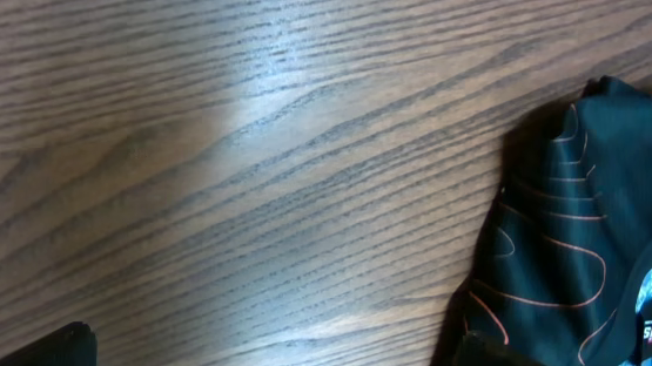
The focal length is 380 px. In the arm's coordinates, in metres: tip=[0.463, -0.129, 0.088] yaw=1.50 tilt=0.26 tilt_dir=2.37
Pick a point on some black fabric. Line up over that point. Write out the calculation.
Black fabric: pixel (548, 295)
Spot straight below the gripper: (243, 230)
Offset right in the image ≈ 0.163 m
Offset up in the image ≈ -0.038 m
Image right, in the arm's axes = (cos(yaw), sin(yaw)) = (cos(1.50), sin(1.50)) = (0.071, 0.997)
Image up, in the arm's axes = (-sin(yaw), cos(yaw)) = (-0.997, 0.071)
Move = offset right × image right + offset up × image up = 0.163 × (0.071, 0.997) + (-0.038) × (-0.997, 0.071) = (0.049, 0.160) m
Goal = tip + move = (0.463, -0.129) + (0.049, 0.160) = (0.512, 0.031) m
Distance to move = √(0.049² + 0.160²) = 0.167 m
Lined up before moving (within 0.02 m)? 0.167 ≥ 0.02, so no
